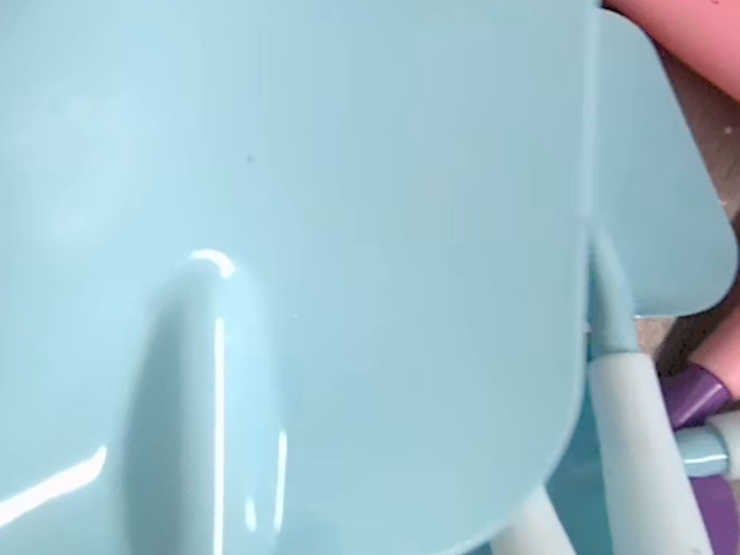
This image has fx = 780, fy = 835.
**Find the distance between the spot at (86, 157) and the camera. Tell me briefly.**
I'd say 7.1cm.

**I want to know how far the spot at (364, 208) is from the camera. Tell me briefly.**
7.9cm from the camera.

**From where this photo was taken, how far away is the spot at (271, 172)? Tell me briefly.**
The depth is 7.6cm.

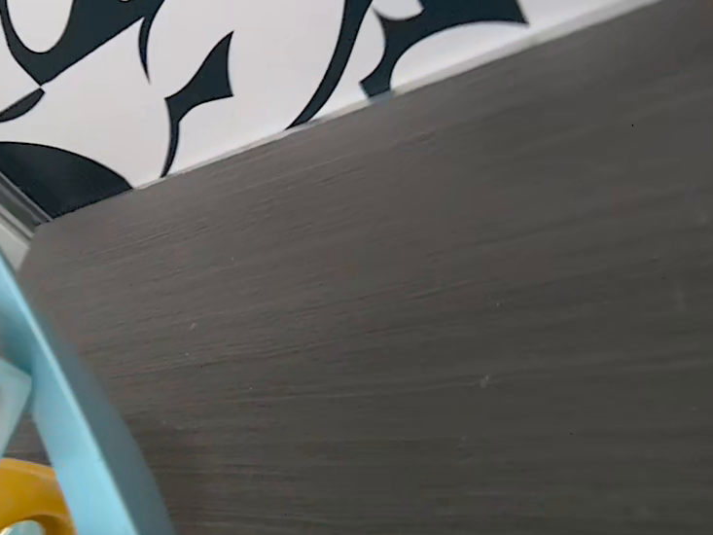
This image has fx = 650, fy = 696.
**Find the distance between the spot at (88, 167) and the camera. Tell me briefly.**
I'd say 62.5cm.

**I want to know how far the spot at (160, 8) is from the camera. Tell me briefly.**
47.9cm from the camera.

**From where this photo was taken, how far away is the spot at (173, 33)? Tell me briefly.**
The depth is 49.7cm.

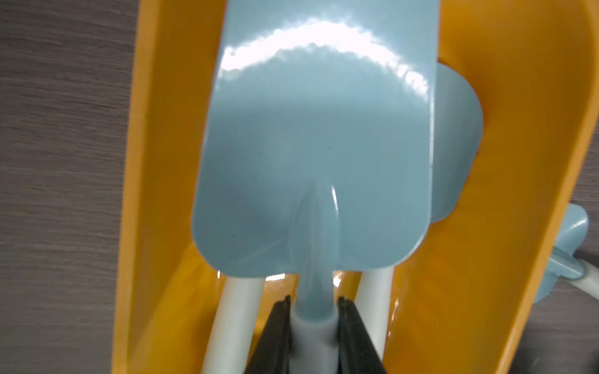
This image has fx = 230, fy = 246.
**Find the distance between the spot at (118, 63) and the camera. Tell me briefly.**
I'd say 13.0cm.

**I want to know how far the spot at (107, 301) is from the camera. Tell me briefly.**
15.4cm from the camera.

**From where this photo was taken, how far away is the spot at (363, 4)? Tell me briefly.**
The depth is 7.9cm.

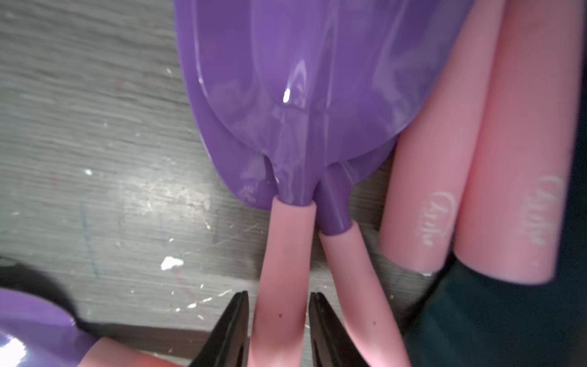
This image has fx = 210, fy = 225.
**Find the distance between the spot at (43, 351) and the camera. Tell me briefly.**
I'd say 10.2cm.

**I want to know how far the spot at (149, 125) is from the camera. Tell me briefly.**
7.5cm from the camera.

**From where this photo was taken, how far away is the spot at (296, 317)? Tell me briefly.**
The depth is 7.7cm.

